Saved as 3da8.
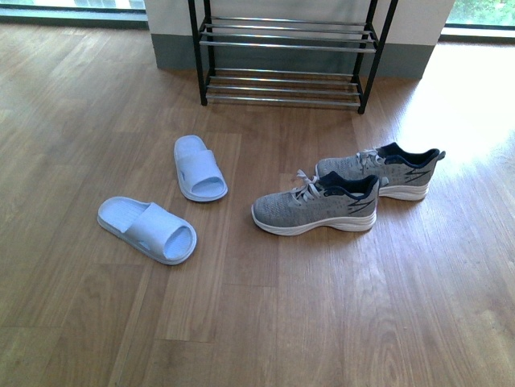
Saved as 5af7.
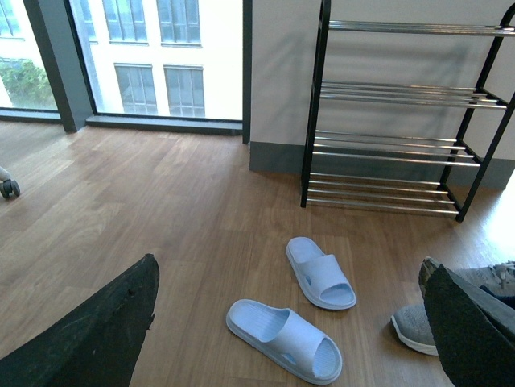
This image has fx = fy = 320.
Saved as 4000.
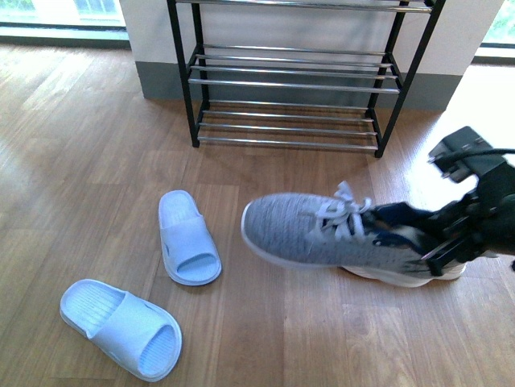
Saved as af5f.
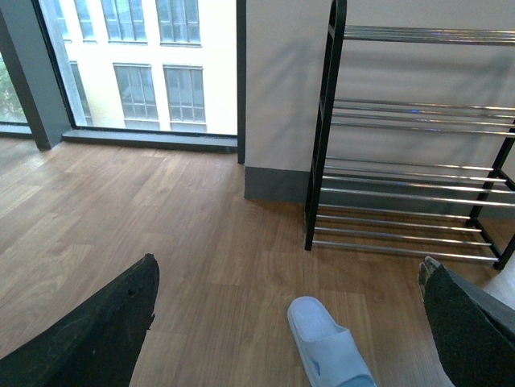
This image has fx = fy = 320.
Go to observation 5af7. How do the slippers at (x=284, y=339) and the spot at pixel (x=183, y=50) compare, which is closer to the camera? The slippers at (x=284, y=339)
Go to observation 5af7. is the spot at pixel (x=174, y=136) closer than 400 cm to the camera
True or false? True
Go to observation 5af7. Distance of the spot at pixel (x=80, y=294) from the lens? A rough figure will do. ~71 cm
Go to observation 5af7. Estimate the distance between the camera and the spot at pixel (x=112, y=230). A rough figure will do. ~90 cm
